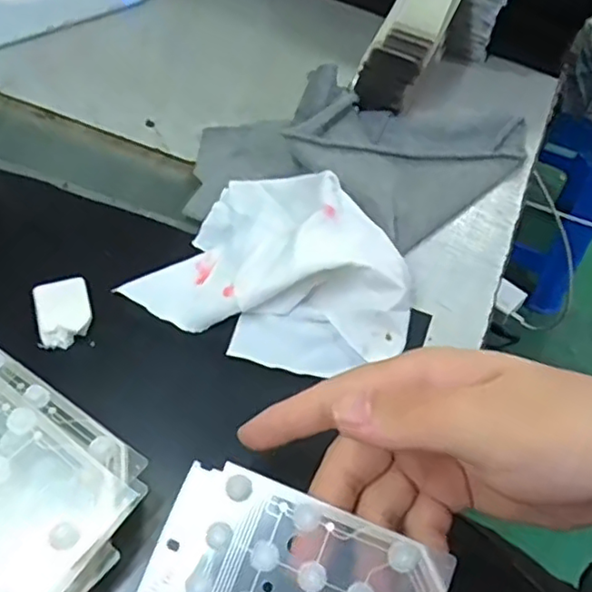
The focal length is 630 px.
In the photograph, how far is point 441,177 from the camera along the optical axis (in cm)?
39.5

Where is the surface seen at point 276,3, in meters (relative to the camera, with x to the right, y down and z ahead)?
(-0.016, -0.238, 0.510)

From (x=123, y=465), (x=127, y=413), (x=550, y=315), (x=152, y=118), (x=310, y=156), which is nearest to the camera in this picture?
(x=123, y=465)

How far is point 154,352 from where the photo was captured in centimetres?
31.0

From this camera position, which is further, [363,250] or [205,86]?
[205,86]

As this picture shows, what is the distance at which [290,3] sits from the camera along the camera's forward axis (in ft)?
1.685

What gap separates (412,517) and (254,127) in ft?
0.861

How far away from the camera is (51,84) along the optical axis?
1.415 ft

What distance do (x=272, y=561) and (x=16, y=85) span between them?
359 millimetres

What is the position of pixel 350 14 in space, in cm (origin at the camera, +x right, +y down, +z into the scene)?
(4.4, -22.7, 50.6)

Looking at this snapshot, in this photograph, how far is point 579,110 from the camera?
1.150m

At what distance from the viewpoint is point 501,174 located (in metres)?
0.406

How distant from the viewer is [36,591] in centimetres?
21.4

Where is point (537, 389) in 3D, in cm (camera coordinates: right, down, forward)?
(8.3, 3.2, 21.4)

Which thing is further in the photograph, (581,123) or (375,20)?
(581,123)

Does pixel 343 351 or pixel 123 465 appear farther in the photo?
pixel 343 351

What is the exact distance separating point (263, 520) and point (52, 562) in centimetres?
7.6

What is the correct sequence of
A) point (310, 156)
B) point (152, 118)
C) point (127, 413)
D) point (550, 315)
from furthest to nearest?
point (550, 315), point (152, 118), point (310, 156), point (127, 413)

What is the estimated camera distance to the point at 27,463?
23.7cm

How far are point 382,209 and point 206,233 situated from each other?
101mm

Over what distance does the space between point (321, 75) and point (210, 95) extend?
86 millimetres

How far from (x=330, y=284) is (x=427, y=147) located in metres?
0.138

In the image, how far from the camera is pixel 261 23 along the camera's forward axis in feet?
1.616
